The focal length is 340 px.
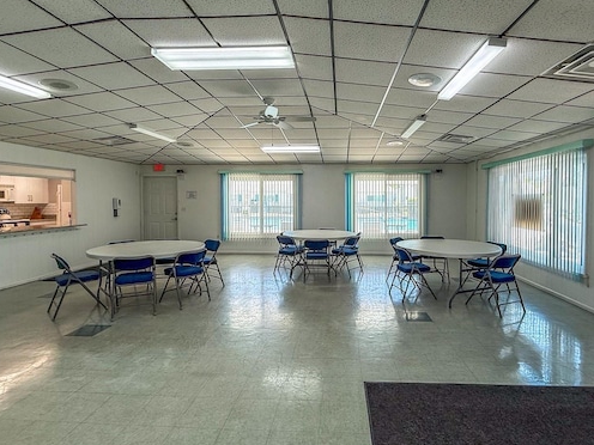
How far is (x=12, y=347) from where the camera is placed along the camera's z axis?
353 centimetres

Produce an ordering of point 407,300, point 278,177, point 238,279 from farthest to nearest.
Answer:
point 278,177
point 238,279
point 407,300

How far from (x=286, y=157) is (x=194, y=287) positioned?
13.4 ft

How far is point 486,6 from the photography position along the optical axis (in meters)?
2.08

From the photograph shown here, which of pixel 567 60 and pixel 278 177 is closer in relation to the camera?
pixel 567 60

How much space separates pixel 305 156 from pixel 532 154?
4619 mm

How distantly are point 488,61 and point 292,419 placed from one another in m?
3.04

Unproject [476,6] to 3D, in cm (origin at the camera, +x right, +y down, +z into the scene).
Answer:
(109, -131, 210)

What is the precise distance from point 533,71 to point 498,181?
4.89 meters

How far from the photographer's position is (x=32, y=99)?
160 inches

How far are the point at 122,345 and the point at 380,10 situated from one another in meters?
3.77

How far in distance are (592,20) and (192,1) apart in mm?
2491

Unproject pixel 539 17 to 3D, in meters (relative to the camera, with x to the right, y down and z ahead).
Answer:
(1.50, -1.26, 2.12)

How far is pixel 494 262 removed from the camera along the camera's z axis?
4.57 metres

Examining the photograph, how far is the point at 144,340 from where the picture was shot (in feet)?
12.1

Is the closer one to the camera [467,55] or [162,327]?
[467,55]

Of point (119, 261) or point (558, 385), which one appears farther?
point (119, 261)

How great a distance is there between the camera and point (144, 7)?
7.70 feet

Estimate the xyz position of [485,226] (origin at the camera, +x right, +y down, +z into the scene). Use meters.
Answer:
(4.32, 0.10, 7.80)

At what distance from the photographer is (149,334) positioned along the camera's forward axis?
12.7ft

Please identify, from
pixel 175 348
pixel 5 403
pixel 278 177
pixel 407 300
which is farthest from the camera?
pixel 278 177

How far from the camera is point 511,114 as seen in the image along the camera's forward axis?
13.8 ft

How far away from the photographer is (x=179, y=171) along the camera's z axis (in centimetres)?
982
